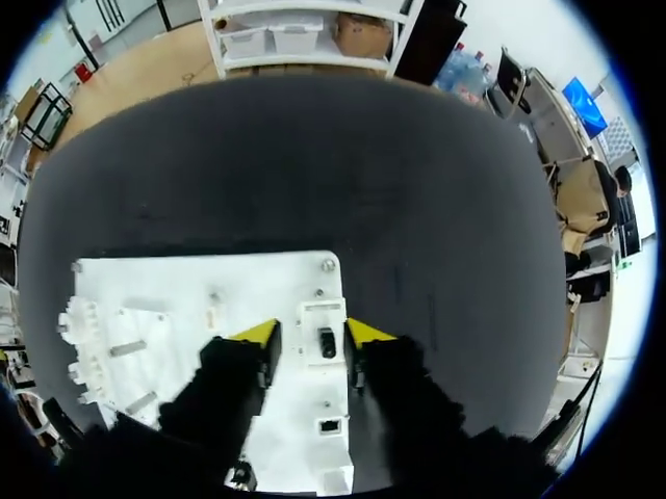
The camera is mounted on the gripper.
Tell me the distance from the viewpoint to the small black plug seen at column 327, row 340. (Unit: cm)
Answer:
12.3 centimetres
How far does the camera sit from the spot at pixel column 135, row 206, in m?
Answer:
0.159 metres
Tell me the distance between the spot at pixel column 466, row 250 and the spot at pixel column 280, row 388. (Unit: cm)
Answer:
20.7 centimetres
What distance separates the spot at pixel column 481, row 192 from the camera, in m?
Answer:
0.199 metres
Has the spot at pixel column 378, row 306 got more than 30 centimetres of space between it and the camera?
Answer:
No
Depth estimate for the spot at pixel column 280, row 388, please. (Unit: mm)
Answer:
140 millimetres
